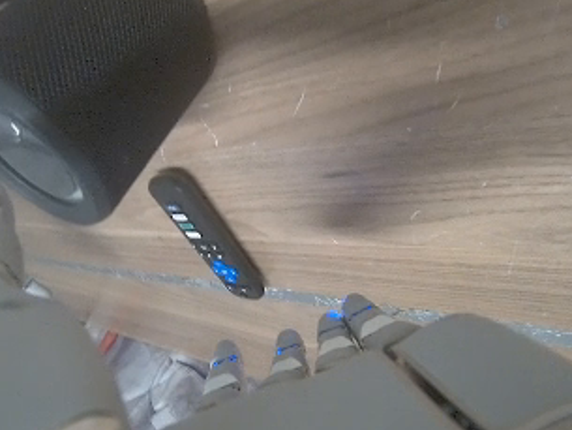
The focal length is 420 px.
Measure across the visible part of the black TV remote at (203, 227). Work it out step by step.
Real size ~ 13.2 cm
Opposite edges: (160, 171), (258, 297)
Size in pixels = sqrt((258 - 160)**2 + (297 - 171)**2) = 160 px
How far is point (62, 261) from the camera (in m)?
0.666
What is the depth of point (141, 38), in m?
0.175
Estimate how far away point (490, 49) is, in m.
0.158
